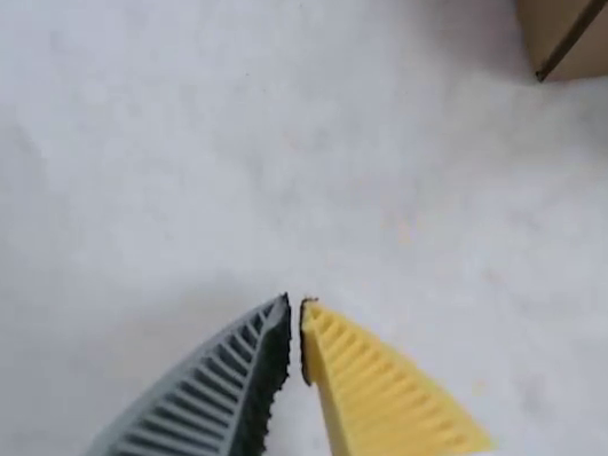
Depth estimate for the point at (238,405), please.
approximately 9.2 cm
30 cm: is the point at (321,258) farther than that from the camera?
nope
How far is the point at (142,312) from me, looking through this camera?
approximately 14.9 cm
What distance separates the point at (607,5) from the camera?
approximately 11.4 cm
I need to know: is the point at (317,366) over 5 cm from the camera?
yep
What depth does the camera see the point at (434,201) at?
approximately 15.0 cm
